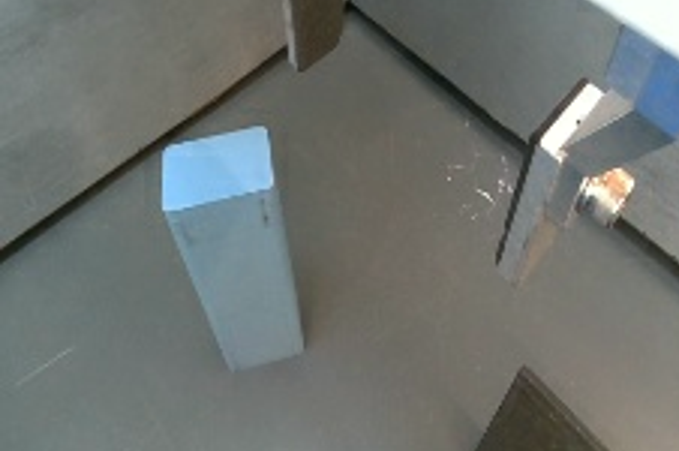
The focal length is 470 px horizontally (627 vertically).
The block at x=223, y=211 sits 17.5 cm from the camera.
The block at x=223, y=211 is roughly 4.1 cm across.
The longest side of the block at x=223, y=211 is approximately 9.8 cm.
